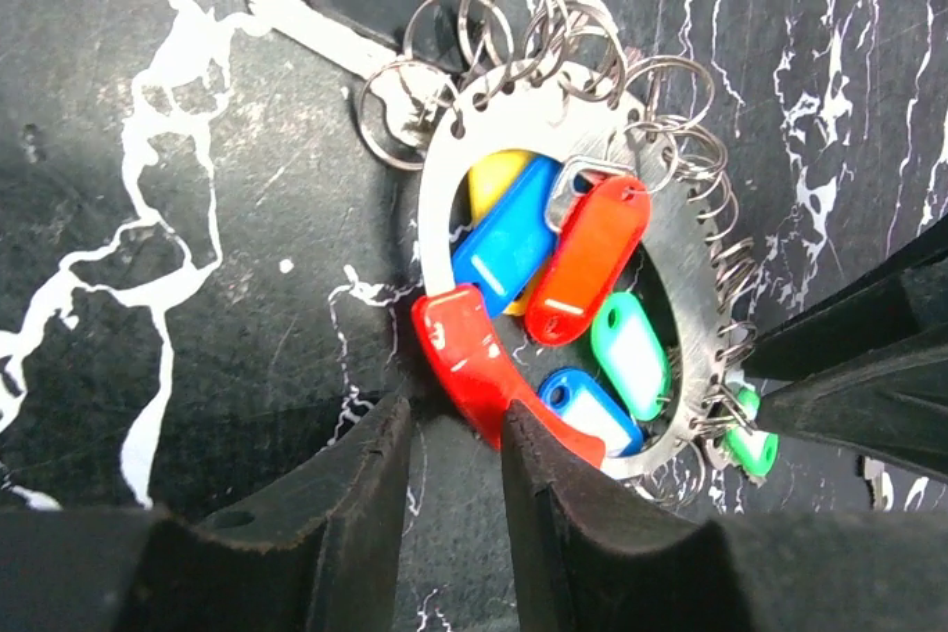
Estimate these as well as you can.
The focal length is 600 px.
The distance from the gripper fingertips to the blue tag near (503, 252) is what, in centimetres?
The gap is 4.1 cm.
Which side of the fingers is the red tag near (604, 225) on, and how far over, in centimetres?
3.9 cm to the right, approximately.
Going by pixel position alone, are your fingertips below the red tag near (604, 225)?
Yes.
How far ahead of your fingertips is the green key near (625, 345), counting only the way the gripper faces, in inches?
Close to 1.1 in.
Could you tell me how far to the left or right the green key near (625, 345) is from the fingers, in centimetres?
Approximately 5.0 cm to the right.
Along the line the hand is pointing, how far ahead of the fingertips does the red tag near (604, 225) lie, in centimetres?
3.7 cm from the fingertips.
